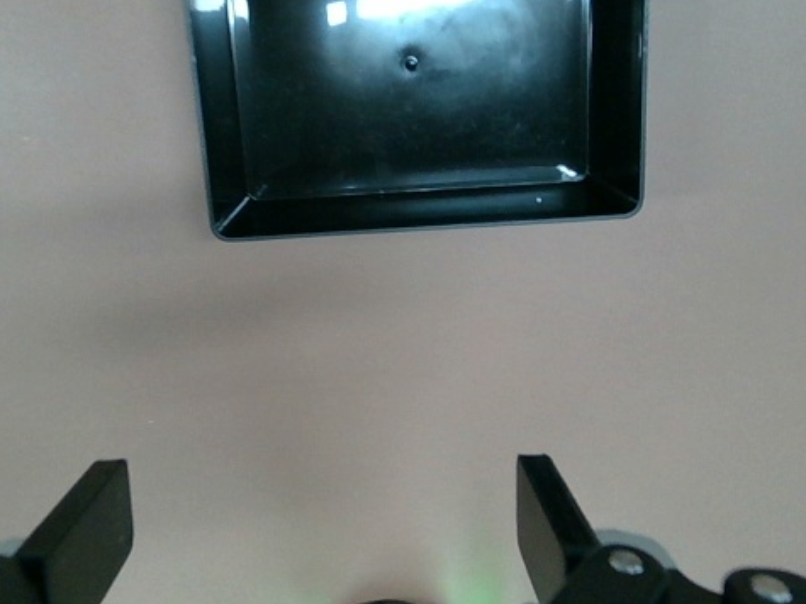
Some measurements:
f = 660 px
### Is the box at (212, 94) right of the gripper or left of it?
Left

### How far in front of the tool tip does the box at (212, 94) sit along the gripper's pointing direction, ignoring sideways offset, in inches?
Roughly 14.3 in

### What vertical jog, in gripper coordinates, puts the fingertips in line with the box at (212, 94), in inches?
Up 4.9 in

